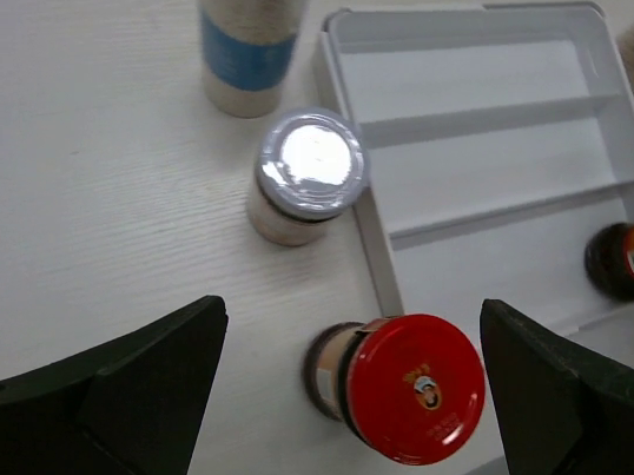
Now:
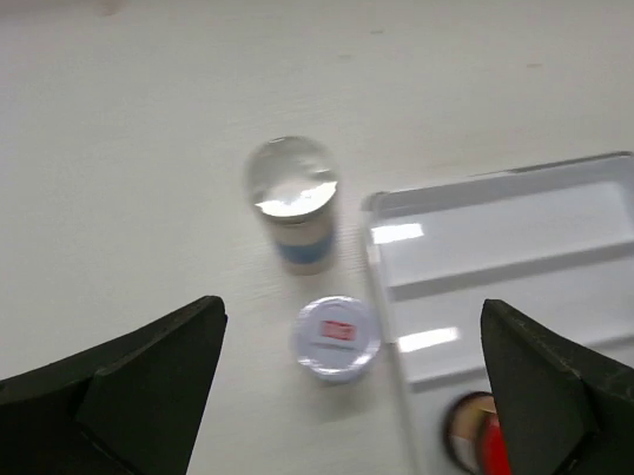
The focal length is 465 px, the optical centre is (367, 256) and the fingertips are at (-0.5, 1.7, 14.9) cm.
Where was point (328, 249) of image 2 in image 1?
[284, 69]
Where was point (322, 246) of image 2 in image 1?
[280, 58]
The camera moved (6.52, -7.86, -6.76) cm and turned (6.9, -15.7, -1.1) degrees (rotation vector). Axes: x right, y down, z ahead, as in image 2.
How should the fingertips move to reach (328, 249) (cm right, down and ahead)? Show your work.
In image 1: (284, 69)
Lens distortion: small
With the camera's turn undone = (284, 69) rotated by (-6.9, 15.7, 1.1) degrees = (416, 133)
Disparity in y = 133 - 249 = -116 px
Pixels from centre = 133 - 256 = -123 px
Depth = (focal length * move down - pixels from centre * move ahead) / disparity = (465 * (-7.86) - (-123) * (-6.76)) / (-116) = (-3654.9 - 831.48) / (-116) = -4486.38 / (-116) = 38.7 cm
Right of the camera = (x - centre x) * depth / focal length = (328 - 367) * 38.7 / 465 = -3.2 cm
Down from the camera = (y - centre y) * depth / focal length = (249 - 256) * 38.7 / 465 = -0.6 cm
Offset = (right, down, depth) - fingertips = (-3.2, -0.6, 38.7) - (-0.5, 1.7, 14.9) = (-2.7, -2.3, 23.8) cm
Between the fingers? no
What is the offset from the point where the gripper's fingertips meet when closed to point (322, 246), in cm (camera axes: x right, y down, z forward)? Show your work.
In image 1: (280, 58)
Lens distortion: small
With the camera's turn undone = (280, 58) rotated by (-6.9, 15.7, 1.1) degrees = (413, 123)
Disparity in y = 123 - 246 = -123 px
Pixels from centre = 123 - 256 = -133 px
Depth = (focal length * move down - pixels from centre * move ahead) / disparity = (465 * (-7.86) - (-133) * (-6.76)) / (-123) = (-3654.9 - 899.08) / (-123) = -4553.98 / (-123) = 37.0 cm
Right of the camera = (x - centre x) * depth / focal length = (322 - 367) * 37.0 / 465 = -3.6 cm
Down from the camera = (y - centre y) * depth / focal length = (246 - 256) * 37.0 / 465 = -0.8 cm
Offset = (right, down, depth) - fingertips = (-3.6, -0.8, 37.0) - (-0.5, 1.7, 14.9) = (-3.1, -2.5, 22.1) cm
Between the fingers? no
